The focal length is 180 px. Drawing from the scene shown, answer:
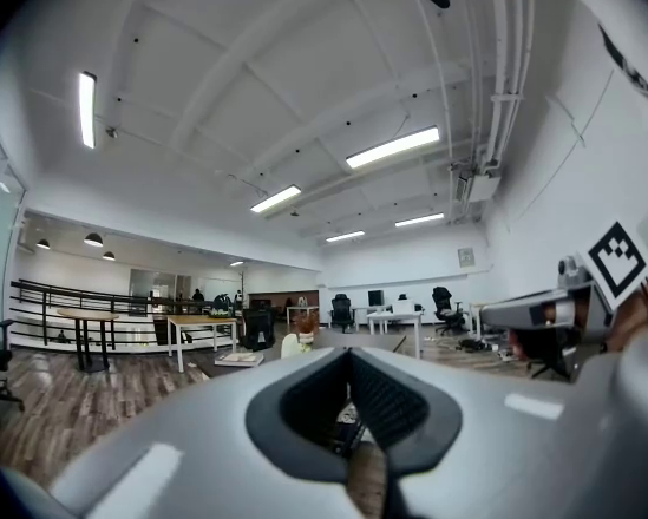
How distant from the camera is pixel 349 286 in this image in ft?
19.348

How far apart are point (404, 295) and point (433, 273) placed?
1.093 metres

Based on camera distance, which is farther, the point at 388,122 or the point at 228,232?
the point at 228,232

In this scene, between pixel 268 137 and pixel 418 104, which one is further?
pixel 268 137

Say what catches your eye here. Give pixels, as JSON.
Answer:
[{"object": "vase", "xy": [305, 341]}]

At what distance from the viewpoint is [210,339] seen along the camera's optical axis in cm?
363.9

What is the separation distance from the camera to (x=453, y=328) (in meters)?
3.602

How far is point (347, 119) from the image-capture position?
2.162m

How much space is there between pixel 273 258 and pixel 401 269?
3797 millimetres

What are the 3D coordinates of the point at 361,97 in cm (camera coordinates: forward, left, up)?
(182.8, -44.8, 216.3)

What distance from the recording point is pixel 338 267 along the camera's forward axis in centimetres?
623.5

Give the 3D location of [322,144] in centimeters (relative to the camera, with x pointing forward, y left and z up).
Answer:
(267.7, 5.1, 193.0)

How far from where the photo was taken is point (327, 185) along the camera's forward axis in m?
3.572

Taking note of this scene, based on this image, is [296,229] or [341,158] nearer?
[341,158]

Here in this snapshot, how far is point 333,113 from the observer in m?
2.107

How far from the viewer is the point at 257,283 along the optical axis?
671.8 centimetres

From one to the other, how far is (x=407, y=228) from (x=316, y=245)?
127.13 inches

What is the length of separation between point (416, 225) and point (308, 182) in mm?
3348
